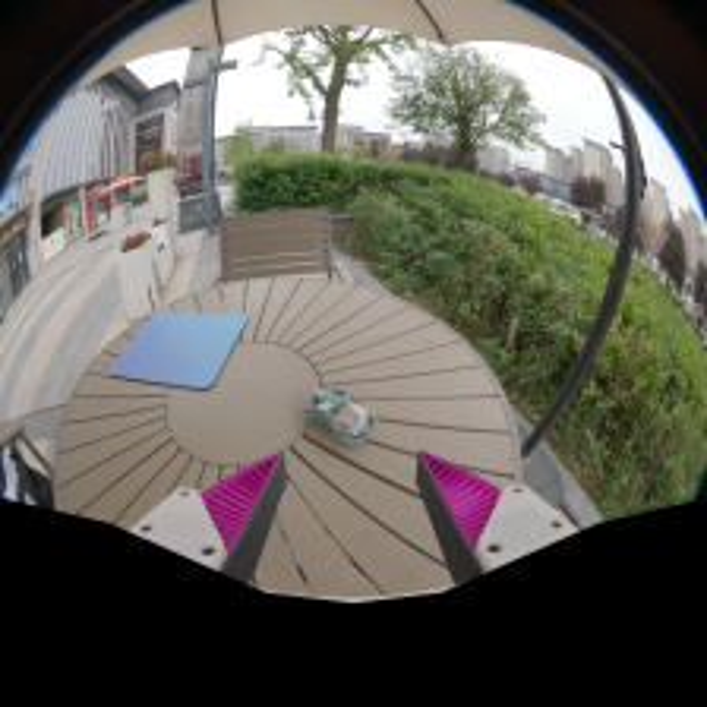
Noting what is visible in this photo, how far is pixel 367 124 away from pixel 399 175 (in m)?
2.639

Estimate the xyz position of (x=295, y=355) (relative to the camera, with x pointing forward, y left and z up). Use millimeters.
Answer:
(453, 98, -4)

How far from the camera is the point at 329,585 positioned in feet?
0.610

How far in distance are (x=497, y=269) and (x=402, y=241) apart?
3.185ft

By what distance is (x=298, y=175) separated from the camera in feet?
9.391

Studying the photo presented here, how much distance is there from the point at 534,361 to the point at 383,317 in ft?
3.928

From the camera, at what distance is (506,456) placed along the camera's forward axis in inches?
12.12

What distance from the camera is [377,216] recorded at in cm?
244.2

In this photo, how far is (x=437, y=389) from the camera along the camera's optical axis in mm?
406

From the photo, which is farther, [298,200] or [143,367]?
[298,200]

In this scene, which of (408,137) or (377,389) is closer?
(377,389)

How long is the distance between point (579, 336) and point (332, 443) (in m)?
1.294

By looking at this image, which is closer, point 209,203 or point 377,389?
point 377,389

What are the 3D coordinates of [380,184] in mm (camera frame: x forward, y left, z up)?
(3297, -363, 2315)

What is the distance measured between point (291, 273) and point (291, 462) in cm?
95.4

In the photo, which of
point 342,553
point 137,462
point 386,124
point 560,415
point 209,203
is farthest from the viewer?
point 386,124

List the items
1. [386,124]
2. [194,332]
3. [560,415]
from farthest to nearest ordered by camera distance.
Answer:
[386,124]
[560,415]
[194,332]

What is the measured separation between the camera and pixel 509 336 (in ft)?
4.906

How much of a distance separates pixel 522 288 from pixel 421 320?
1288mm

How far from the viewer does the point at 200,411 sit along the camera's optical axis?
1.129 feet

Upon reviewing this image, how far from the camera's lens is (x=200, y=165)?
3.685 m

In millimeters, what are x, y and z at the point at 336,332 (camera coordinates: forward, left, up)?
(508, 33, 36)

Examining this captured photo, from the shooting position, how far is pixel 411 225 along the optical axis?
229.8 cm
